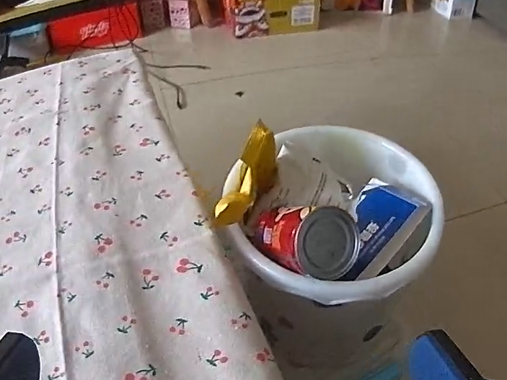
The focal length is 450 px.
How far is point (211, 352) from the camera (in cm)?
26.2
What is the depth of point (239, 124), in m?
0.96
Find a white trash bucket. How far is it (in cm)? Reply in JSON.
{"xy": [334, 327], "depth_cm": 36.5}
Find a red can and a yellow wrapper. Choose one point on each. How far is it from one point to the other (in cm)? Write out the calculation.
Red can: pixel (314, 242), depth ≈ 29.7 cm
Yellow wrapper: pixel (254, 174), depth ≈ 36.0 cm
Offset in the image plane ≈ 6.3 cm
Depth offset = 36.0 − 29.7 = 6.3 cm
Distance = √(offset in the image plane² + depth offset²) = √(6.3² + 6.3²) = 8.9 cm
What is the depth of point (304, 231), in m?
0.29
